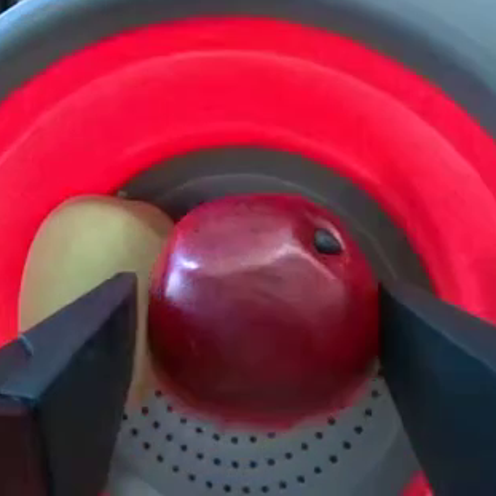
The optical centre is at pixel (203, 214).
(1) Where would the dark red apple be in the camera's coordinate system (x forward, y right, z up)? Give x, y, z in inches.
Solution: (3.8, 0.5, -0.8)
